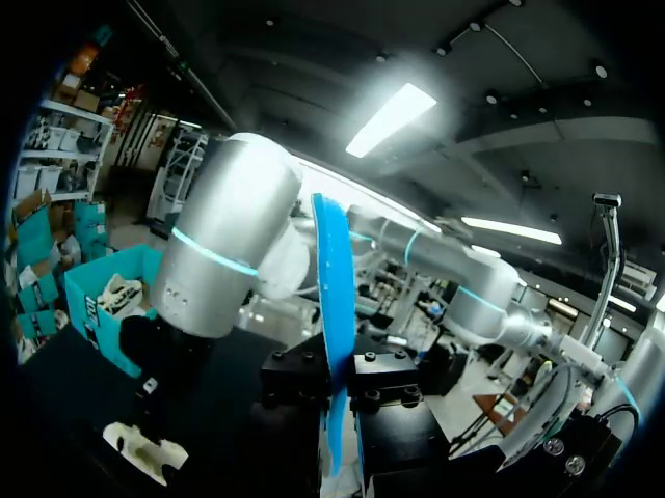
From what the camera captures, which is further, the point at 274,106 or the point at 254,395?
the point at 274,106

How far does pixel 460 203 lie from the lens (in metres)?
4.278

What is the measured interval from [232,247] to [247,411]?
487mm

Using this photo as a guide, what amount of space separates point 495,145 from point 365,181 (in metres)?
3.302

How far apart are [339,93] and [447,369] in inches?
150.57

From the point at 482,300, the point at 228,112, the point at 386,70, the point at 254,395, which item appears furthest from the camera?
the point at 228,112

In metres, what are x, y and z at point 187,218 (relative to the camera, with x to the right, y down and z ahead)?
(-0.121, -0.029, 0.145)

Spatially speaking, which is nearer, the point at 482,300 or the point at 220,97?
the point at 482,300

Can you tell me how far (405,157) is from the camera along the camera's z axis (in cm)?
341.1

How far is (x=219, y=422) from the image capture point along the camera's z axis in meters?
0.329

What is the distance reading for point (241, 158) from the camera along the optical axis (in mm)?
148

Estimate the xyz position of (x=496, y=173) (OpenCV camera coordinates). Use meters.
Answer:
(2.267, -1.171, 2.408)

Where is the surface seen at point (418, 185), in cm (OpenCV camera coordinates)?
(182.7, -160.4, 464.0)

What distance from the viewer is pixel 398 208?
5060mm

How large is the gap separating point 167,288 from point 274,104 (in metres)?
4.800

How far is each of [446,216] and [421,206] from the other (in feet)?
2.297

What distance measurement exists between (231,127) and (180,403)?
5312 millimetres

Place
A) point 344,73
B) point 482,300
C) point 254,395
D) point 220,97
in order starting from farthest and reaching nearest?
point 220,97 → point 344,73 → point 254,395 → point 482,300

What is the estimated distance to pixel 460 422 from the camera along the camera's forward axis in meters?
1.447

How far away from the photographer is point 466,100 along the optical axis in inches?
65.50

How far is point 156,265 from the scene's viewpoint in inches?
23.37

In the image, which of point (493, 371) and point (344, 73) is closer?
point (344, 73)

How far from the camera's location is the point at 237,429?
1.111 ft
